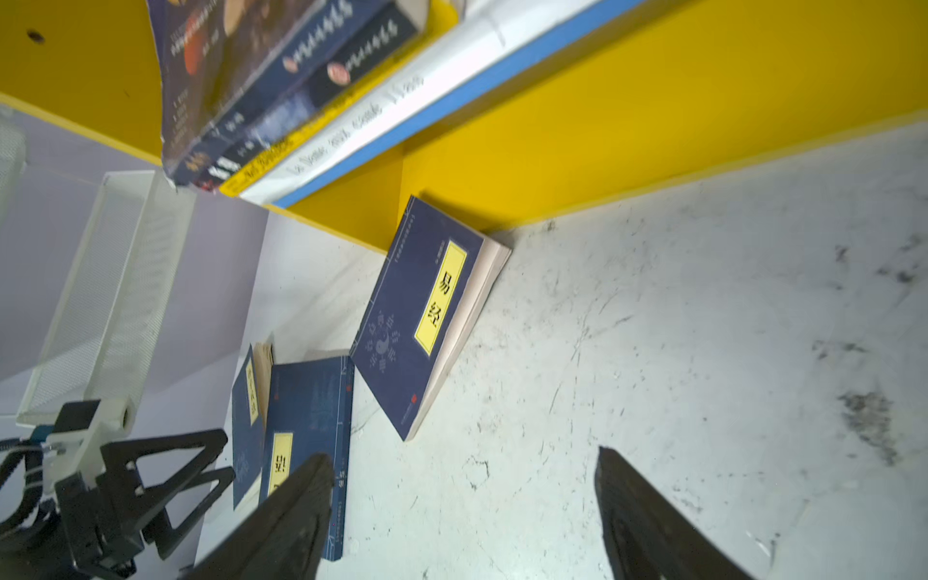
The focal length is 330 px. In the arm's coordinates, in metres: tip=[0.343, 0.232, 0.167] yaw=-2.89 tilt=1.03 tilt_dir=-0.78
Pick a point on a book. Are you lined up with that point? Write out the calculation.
Book: pixel (442, 264)
Where the gripper would land if lowered straight down: (610, 436)
Error right in the image ≈ -0.112 m
Error up in the image ≈ 0.129 m
Image right, in the arm's axes = (cos(yaw), sin(yaw)) = (cos(-2.89), sin(-2.89)) = (-0.969, -0.249)
Image up, in the arm's axes = (-sin(yaw), cos(yaw)) = (0.249, -0.969)
Move = error right · image right + error up · image up = -0.112 · (-0.969, -0.249) + 0.129 · (0.249, -0.969) = (0.141, -0.097) m
New position = tip + move = (0.343, 0.232) + (0.141, -0.097) = (0.484, 0.135) m
Length of the move = √(0.141² + (-0.097)²) = 0.171 m
Lined up (within 0.02 m)? 0.171 ≥ 0.02, so no
